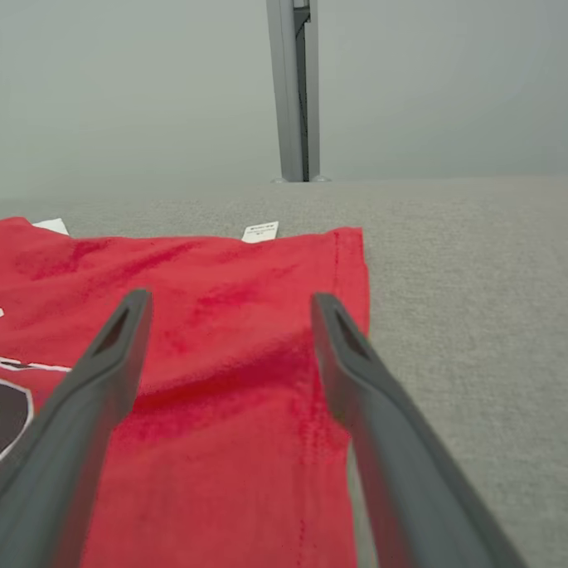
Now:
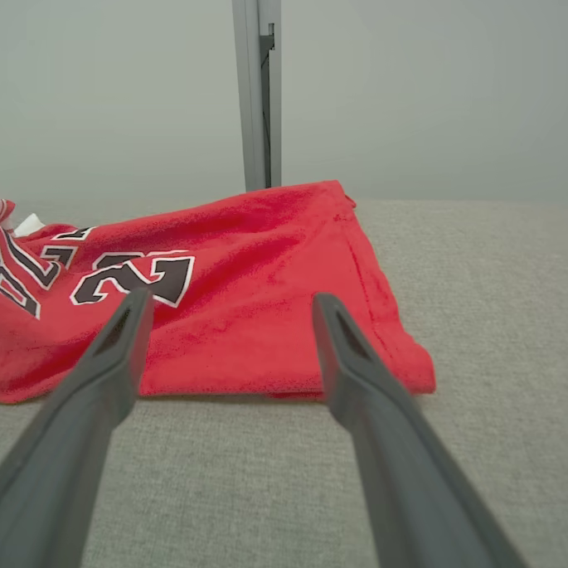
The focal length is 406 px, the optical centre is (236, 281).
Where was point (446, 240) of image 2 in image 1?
[522, 221]
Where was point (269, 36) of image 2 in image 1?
[303, 8]
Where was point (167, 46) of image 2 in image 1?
[195, 27]
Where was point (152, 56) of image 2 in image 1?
[181, 39]
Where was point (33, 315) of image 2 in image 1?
moved
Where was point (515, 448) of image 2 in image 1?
out of view
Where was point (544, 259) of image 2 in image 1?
out of view
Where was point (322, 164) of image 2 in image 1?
[363, 144]
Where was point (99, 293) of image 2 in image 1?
hidden
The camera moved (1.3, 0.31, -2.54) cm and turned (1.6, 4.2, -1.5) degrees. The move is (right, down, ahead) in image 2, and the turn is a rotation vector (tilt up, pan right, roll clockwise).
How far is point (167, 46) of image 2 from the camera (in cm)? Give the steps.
Same point in image 1: (195, 27)
Lens distortion: small
With the camera's turn undone = (195, 27) rotated by (-1.6, -4.2, 1.5) degrees = (172, 39)
Parallax in y = 39 - 46 = -7 px, too small to triangulate
Estimated depth: about 60.8 cm
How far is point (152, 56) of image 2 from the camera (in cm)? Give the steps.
Same point in image 1: (181, 39)
Lens distortion: small
With the camera's turn undone = (181, 39) rotated by (-1.6, -4.2, 1.5) degrees = (158, 50)
Parallax in x = 158 - 152 = 6 px, too small to triangulate
Estimated depth: about 61.9 cm
